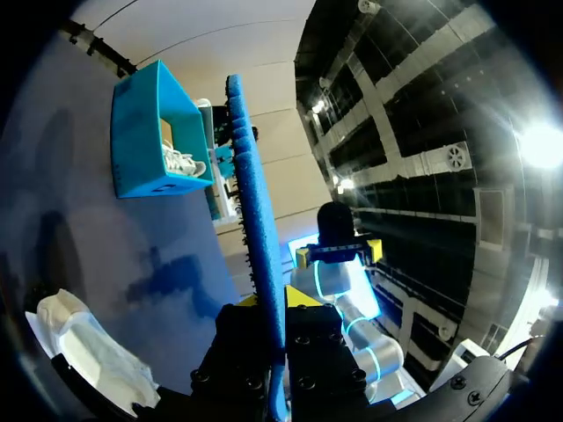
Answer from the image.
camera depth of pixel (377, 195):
4.91 m
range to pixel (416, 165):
3.22 m
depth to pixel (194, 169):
0.50 m
